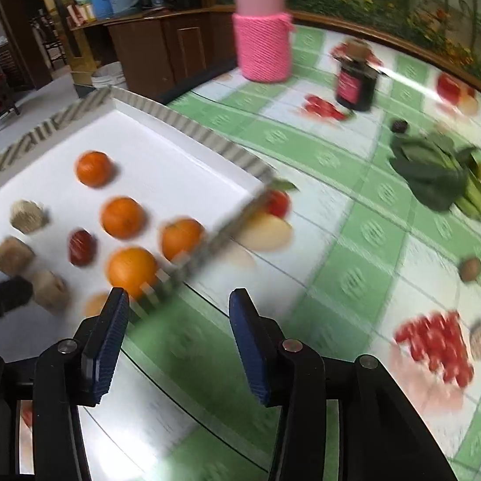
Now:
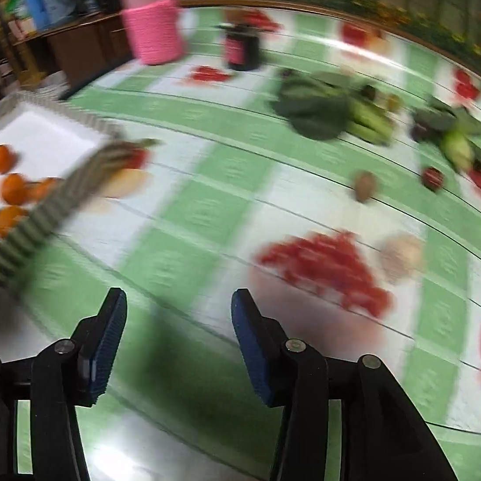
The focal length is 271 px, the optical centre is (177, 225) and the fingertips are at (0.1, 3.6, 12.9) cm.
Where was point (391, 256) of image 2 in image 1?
out of view
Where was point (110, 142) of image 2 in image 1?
[265, 189]
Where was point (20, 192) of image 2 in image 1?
[134, 224]
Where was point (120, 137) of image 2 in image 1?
[277, 184]
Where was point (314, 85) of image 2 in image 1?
[432, 150]
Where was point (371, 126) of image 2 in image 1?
[473, 202]
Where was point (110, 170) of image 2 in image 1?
[251, 216]
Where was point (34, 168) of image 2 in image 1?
[144, 191]
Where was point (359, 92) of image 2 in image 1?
[466, 164]
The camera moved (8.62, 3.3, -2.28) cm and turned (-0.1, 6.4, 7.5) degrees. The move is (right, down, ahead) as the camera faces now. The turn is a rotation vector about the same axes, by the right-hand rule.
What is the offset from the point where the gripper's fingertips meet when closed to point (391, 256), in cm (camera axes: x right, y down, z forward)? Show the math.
Match in image 1: out of view, so can't triangulate
Estimated depth ≈ 12.5 cm
Right of the camera ≈ 13.0 cm
Down from the camera ≈ 1.9 cm
From the fingertips = (right, down, depth) - fingertips = (13.0, 1.9, 12.5) - (0.1, 3.6, 12.9) = (12.9, -1.7, -0.4) cm
Between the fingers? no
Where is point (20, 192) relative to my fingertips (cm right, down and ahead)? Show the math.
Match in image 1: (134, 224)
Lens distortion: too large to triangulate
Estimated depth ≈ 20.7 cm
Right of the camera ≈ -13.7 cm
Down from the camera ≈ -2.9 cm
From the fingertips = (right, down, depth) - fingertips = (-13.7, -2.9, 20.7) - (0.1, 3.6, 12.9) = (-13.8, -6.5, 7.8) cm
Between the fingers? no
